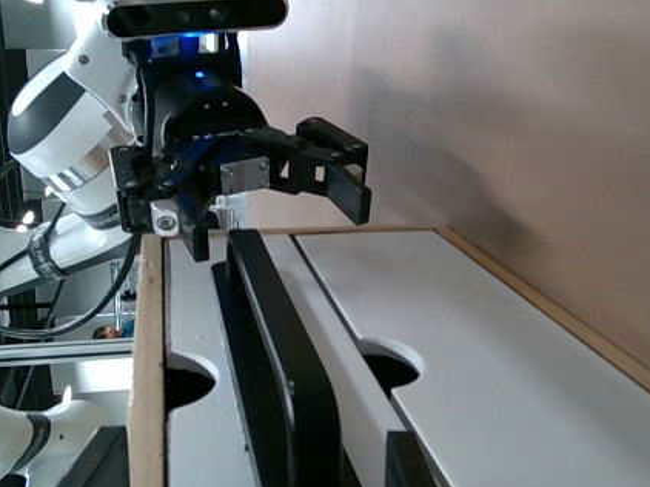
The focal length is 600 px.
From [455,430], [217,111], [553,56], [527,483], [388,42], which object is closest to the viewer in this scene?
[527,483]

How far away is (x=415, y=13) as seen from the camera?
17.02 inches

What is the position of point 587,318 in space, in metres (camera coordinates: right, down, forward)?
(0.113, 0.032, 0.262)

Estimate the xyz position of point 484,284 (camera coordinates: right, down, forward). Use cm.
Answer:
(7.8, 2.0, 29.8)

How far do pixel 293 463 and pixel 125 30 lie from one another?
0.801 feet

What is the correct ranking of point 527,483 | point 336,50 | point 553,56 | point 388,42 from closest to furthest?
point 527,483
point 553,56
point 388,42
point 336,50

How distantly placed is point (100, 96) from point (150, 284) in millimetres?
168

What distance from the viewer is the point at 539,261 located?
0.29 meters

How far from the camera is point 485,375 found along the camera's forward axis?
220mm

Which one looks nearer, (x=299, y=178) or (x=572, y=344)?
(x=572, y=344)

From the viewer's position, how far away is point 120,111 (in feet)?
1.28

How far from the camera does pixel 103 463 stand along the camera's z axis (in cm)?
13.5

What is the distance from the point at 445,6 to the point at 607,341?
240 millimetres

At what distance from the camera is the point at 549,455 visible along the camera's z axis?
0.587ft

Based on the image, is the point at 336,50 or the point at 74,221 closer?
the point at 74,221

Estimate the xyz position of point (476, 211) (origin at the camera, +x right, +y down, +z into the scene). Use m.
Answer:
(0.089, -0.019, 0.354)

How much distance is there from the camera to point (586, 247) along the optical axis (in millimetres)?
261

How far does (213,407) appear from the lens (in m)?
0.20

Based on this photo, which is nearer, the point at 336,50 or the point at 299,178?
the point at 299,178

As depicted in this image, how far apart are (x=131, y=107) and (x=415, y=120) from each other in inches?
7.79

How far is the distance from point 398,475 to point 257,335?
0.11m

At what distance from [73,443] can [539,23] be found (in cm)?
61.4

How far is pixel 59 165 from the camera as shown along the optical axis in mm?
419
